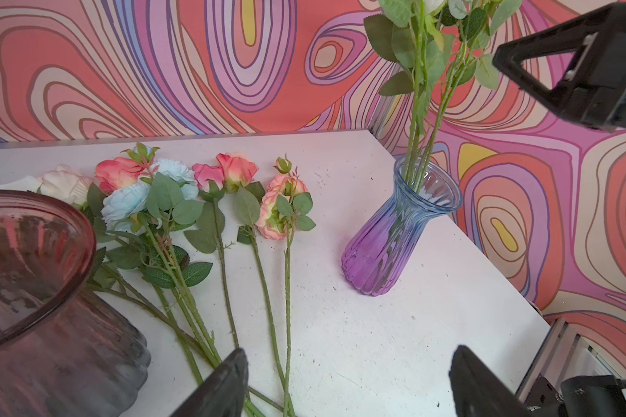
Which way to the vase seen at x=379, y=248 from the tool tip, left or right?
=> Right
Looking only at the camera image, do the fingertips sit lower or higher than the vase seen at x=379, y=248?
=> Lower
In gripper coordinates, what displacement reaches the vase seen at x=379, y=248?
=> Right by 5.4 cm / down by 13.0 cm / forward by 27.1 cm
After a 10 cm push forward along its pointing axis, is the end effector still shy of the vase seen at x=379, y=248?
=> Yep
